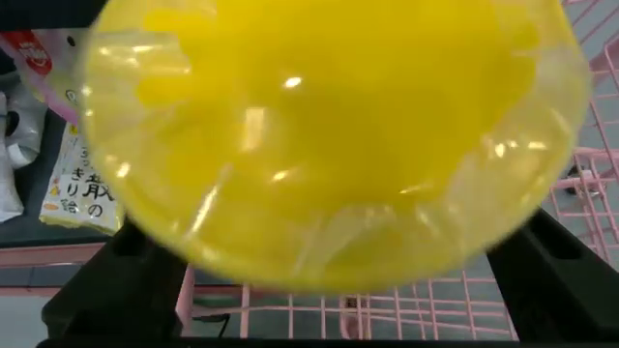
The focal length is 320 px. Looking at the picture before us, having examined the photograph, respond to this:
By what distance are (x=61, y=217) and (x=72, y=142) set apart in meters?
0.102

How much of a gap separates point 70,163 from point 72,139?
3.7 cm

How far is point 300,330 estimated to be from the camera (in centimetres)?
79.5

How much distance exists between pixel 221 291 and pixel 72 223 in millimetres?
461

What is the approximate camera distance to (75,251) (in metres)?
0.425

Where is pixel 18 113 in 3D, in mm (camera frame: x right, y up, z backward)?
(-437, 92, -479)

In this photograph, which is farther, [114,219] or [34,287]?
[34,287]

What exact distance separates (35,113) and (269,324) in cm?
66.4

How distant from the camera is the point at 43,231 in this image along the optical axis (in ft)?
1.417

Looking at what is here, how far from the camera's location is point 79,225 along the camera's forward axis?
0.414 meters

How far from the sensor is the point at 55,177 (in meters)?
0.424

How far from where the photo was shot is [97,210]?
1.330ft

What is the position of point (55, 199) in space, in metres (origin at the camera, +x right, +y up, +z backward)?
(-0.332, -0.033, -0.415)

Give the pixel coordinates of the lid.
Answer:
(329, 135)

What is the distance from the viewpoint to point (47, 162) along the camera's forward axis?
47.3cm

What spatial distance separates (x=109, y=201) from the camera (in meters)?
0.406
